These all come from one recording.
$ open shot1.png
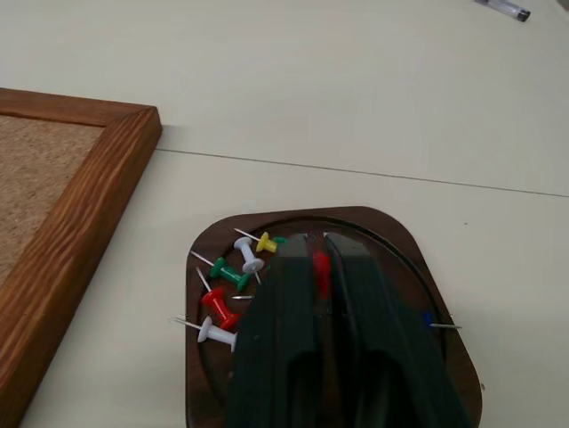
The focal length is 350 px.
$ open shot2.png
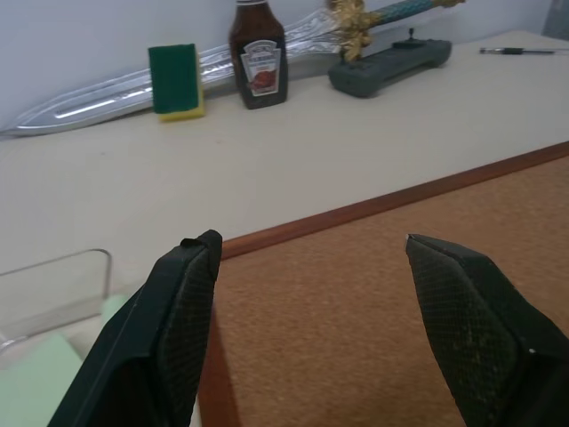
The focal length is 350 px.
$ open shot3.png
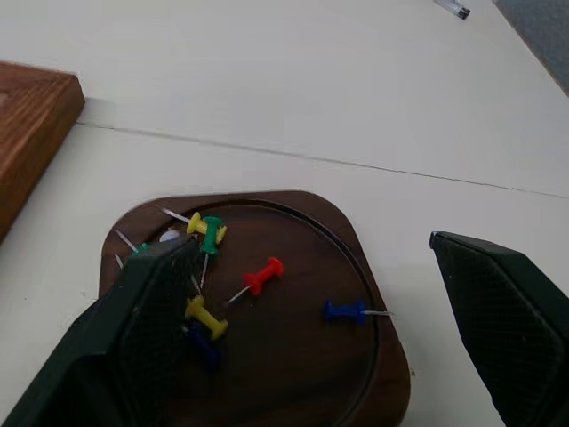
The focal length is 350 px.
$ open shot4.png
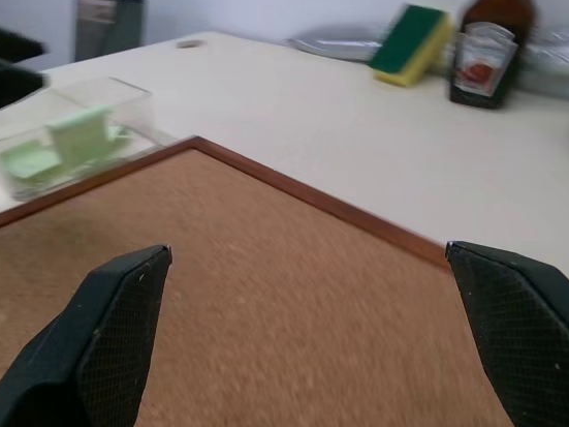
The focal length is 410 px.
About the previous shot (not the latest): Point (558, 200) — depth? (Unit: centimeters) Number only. 20.8
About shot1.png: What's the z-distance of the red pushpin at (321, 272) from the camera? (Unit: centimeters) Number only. 8.0
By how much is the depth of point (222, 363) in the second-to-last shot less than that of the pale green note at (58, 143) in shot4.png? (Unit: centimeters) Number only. 24.1
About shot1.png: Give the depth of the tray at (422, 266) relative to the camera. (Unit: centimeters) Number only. 14.5
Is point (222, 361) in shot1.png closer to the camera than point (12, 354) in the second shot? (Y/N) Y
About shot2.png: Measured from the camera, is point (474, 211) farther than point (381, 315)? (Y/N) Y
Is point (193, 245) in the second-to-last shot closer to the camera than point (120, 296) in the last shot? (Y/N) N
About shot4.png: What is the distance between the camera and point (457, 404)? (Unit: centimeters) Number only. 17.2
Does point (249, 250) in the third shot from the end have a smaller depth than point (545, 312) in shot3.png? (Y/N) N
